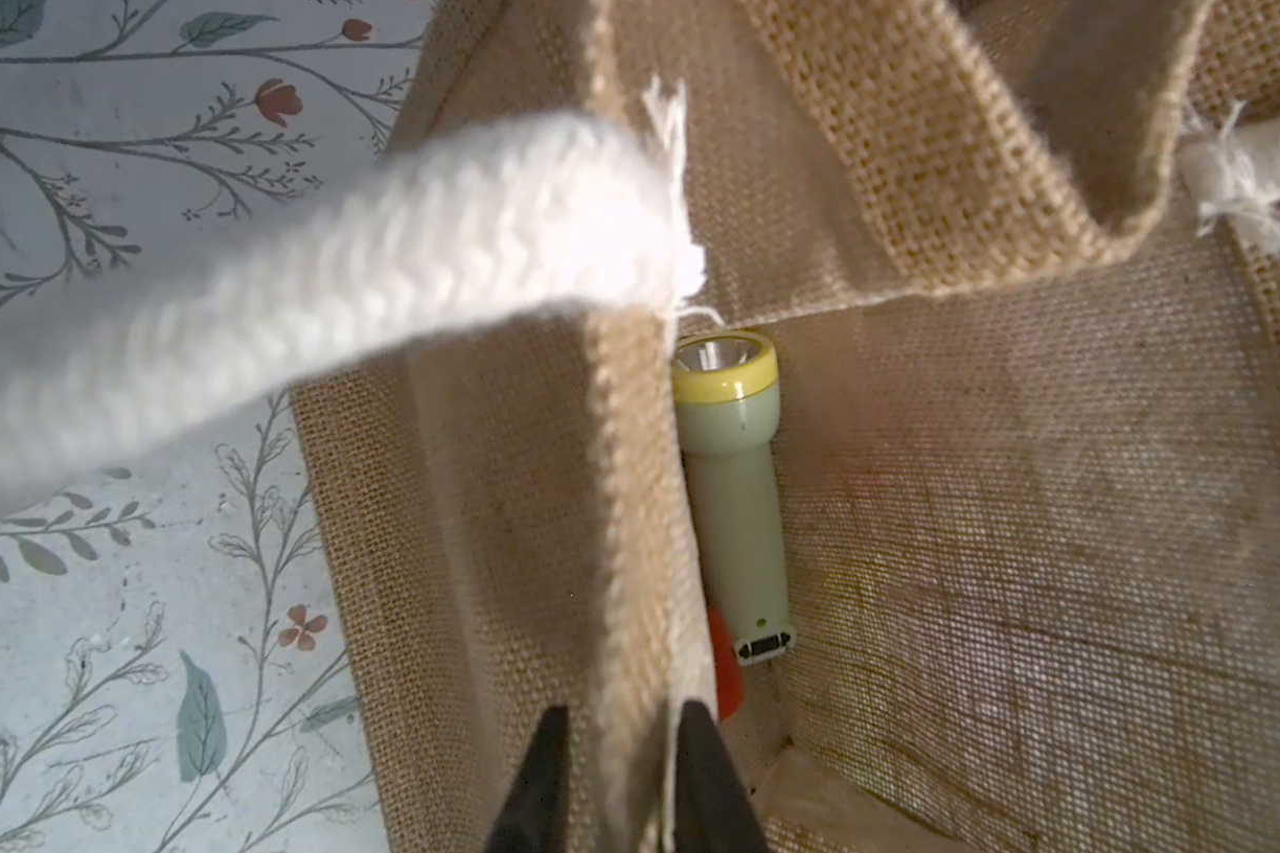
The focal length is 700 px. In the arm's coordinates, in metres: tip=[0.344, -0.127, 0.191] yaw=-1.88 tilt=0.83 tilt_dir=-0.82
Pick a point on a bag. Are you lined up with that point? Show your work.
Bag: at (1182, 557)
Where the gripper would land if it went straight down: (618, 737)
Gap right in the image: about 0.147 m
Gap up in the image: about 0.019 m
Image right, in the arm's axes = (cos(yaw), sin(yaw)) = (cos(-1.88), sin(-1.88)) = (-0.304, -0.953)
Image up, in the arm's axes = (-sin(yaw), cos(yaw)) = (0.953, -0.304)
Move = gap right * image right + gap up * image up = 0.147 * (-0.304, -0.953) + 0.019 * (0.953, -0.304) = (-0.027, -0.146) m
Target = tip + move = (0.344, -0.127) + (-0.027, -0.146) = (0.317, -0.273) m
Distance to move = sqrt((-0.027)^2 + (-0.146)^2) = 0.148 m
Lined up (within 0.02 m)? 0.148 >= 0.02, so no
